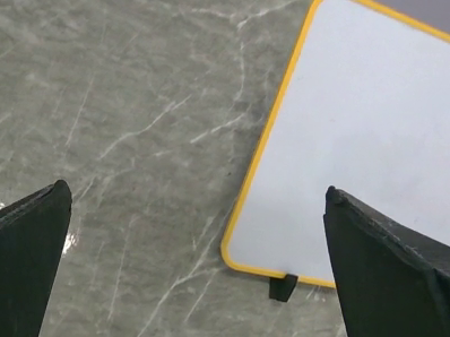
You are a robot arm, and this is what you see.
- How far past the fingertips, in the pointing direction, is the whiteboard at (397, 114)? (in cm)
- 21.6 cm
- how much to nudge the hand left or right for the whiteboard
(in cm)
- right 18.2 cm
